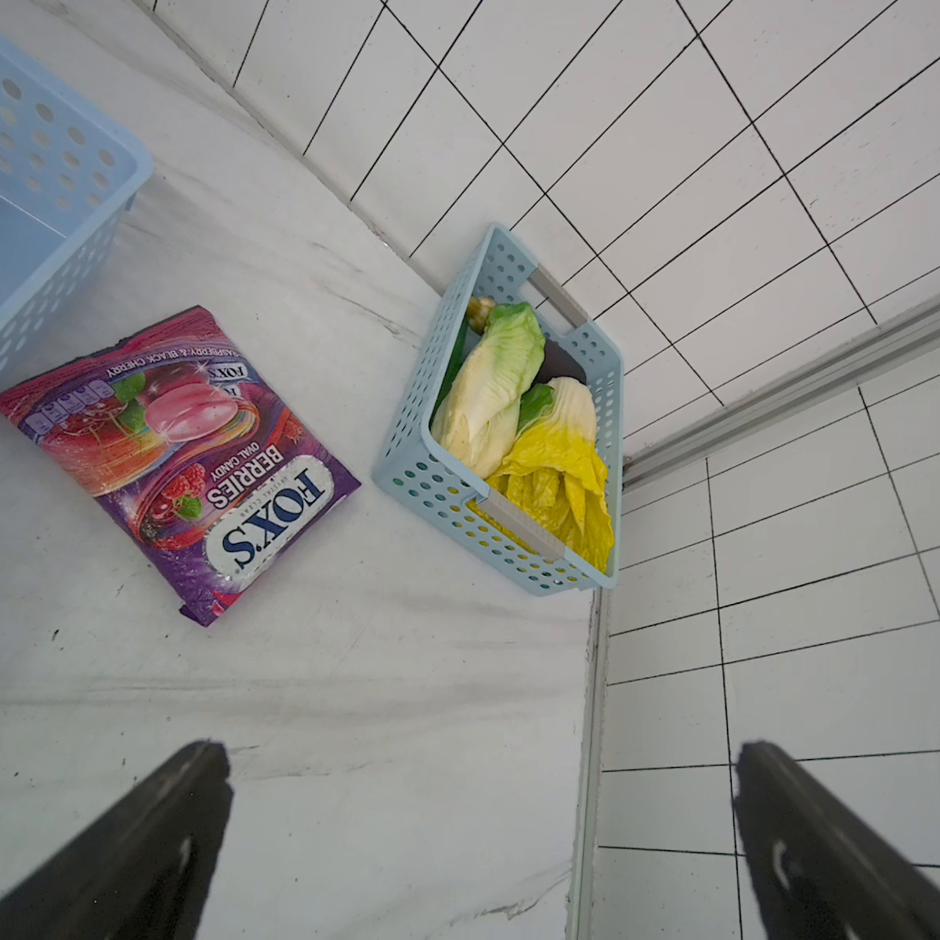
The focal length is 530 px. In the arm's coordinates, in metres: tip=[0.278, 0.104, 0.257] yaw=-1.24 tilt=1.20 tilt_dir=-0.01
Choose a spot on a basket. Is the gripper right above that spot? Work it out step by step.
Basket: at (417, 471)
Spot straight below the gripper: (149, 823)
Error right in the picture ≈ 0.095 m
Error up in the picture ≈ 0.203 m
Picture right, in the arm's axes = (cos(yaw), sin(yaw)) = (cos(-1.24), sin(-1.24)) = (0.325, -0.946)
Picture up, in the arm's axes = (-sin(yaw), cos(yaw)) = (0.946, 0.325)
Move = error right × picture right + error up × picture up = 0.095 × (0.325, -0.946) + 0.203 × (0.946, 0.325) = (0.223, -0.024) m
New position = tip + move = (0.278, 0.104) + (0.223, -0.024) = (0.501, 0.080) m
Distance to move = √(0.223² + (-0.024)²) = 0.224 m
Lined up (within 0.02 m)? 0.224 ≥ 0.02, so no
